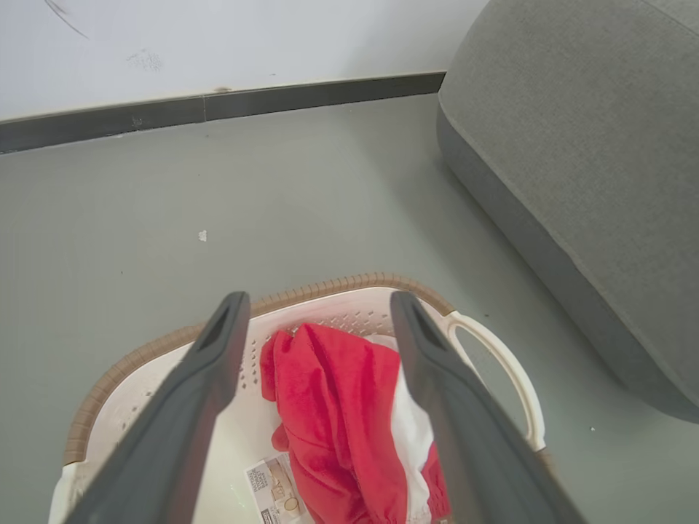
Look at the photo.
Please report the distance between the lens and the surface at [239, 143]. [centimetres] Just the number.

53.9

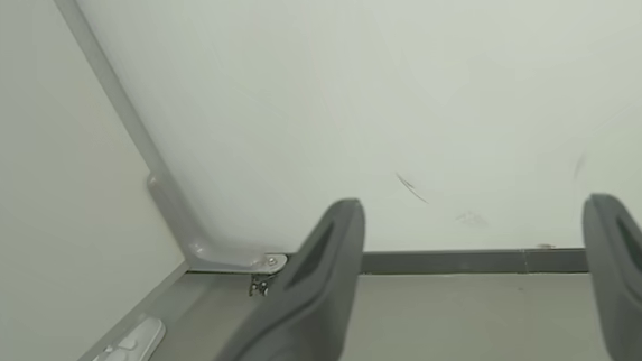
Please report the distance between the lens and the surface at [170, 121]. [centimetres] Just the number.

93.1

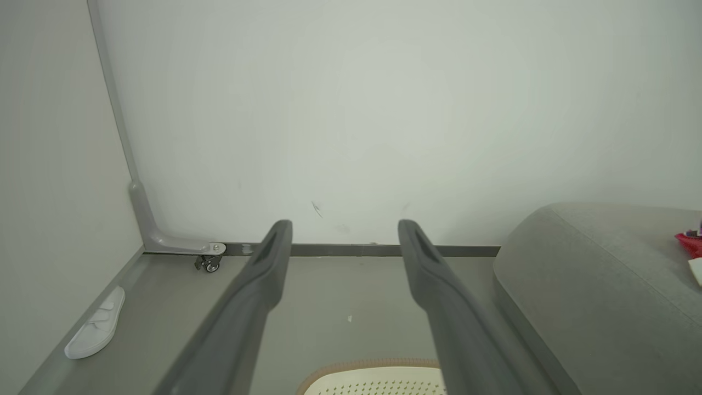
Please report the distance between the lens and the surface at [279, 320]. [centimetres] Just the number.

60.0

